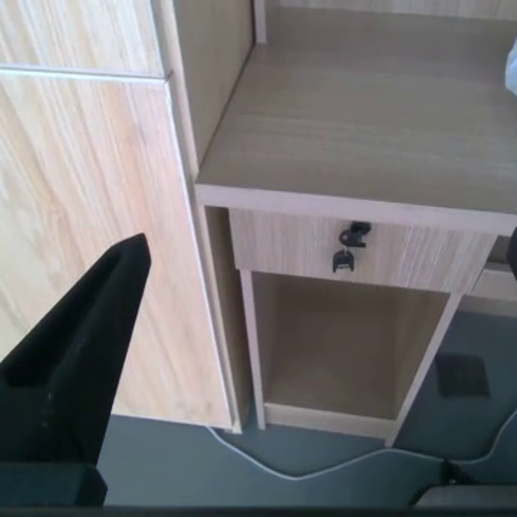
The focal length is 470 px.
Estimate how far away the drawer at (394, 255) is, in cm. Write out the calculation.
Physical span ~ 28.9 cm
Endpoints: (233, 239), (483, 264)
Apparent span = sqrt((483 - 233)**2 + (264 - 239)**2) = 251 px
Distance from the camera = focal length * physical span / apparent span = 470 * 28.9 / 251 = 54.1 cm
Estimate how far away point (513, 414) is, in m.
1.055
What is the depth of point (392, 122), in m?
0.557
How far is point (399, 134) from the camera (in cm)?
54.2
